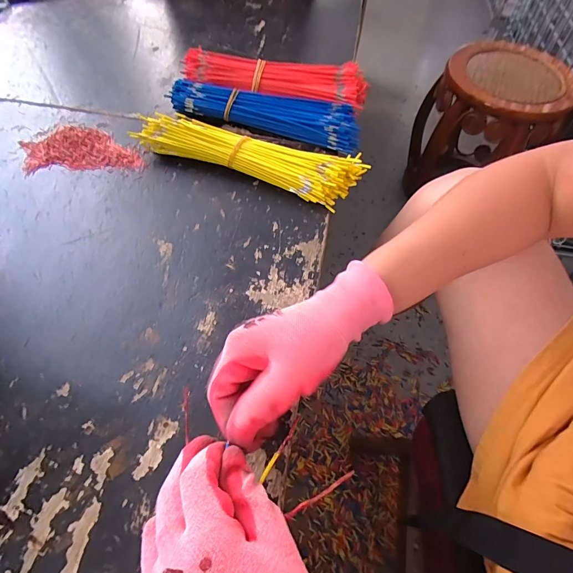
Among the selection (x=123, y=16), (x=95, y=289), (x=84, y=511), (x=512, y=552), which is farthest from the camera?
(x=123, y=16)

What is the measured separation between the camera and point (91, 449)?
0.285 metres

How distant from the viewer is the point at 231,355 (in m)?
0.245

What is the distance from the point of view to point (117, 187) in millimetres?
429

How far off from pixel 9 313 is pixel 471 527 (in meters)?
0.474

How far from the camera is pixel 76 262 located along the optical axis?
1.237 feet

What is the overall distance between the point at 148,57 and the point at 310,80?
0.273 m

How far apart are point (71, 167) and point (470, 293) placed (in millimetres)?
484

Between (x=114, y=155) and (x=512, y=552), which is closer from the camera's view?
(x=512, y=552)

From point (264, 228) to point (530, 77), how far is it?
885mm

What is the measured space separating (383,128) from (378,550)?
1.316 meters

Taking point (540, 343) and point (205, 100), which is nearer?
point (540, 343)

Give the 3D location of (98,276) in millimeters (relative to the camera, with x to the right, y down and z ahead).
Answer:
(-189, -10, 370)

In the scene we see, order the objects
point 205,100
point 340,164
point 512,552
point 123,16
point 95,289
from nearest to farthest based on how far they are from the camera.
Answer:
1. point 512,552
2. point 95,289
3. point 340,164
4. point 205,100
5. point 123,16

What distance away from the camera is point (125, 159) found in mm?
450

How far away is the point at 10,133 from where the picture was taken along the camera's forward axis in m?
0.468

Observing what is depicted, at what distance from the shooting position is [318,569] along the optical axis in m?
0.698

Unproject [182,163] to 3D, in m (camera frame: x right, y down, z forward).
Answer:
(-0.127, -0.151, 0.450)

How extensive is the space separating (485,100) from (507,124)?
7.6 cm

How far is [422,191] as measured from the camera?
1.477 ft

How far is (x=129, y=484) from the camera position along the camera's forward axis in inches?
10.72

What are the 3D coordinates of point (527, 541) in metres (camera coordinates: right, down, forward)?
(0.189, 0.200, 0.287)

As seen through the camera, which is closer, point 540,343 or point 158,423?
point 158,423
